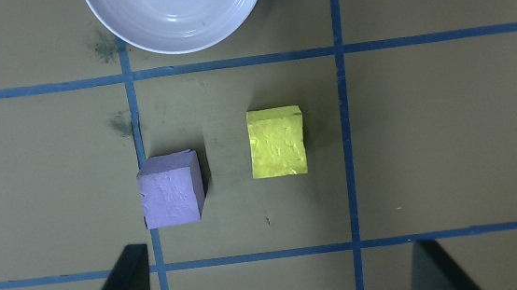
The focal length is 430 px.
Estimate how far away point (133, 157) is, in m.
0.505
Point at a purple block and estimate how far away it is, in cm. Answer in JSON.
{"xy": [169, 179], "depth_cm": 44.8}
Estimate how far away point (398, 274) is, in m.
0.530
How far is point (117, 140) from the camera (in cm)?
50.2
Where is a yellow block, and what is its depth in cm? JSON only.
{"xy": [274, 129], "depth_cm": 44.0}
